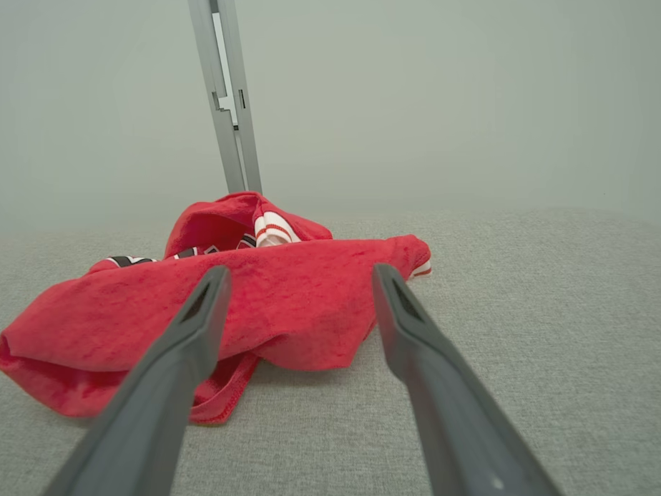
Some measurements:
Compute the depth of point x=561, y=474 in camera coordinates.
18.9 cm.
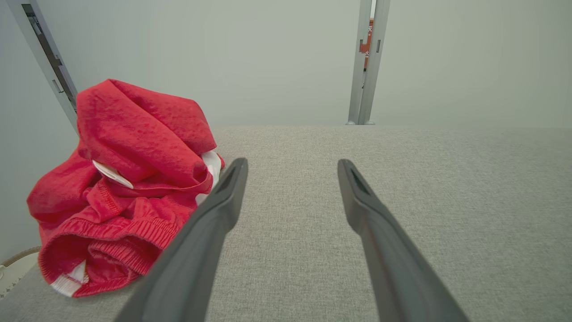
Compute the depth of point x=325, y=73 in camera coordinates.
68.9 cm.
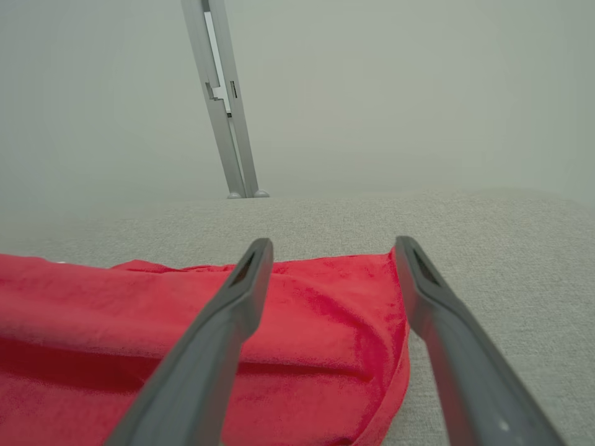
Compute the depth of point x=93, y=40 in camera coordinates.
65.6 cm.
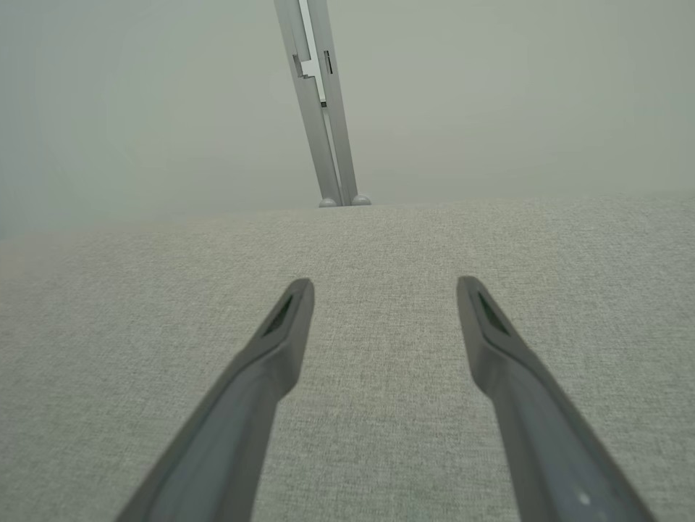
Compute the depth of point x=361, y=496 in camera coordinates.
15.3 cm.
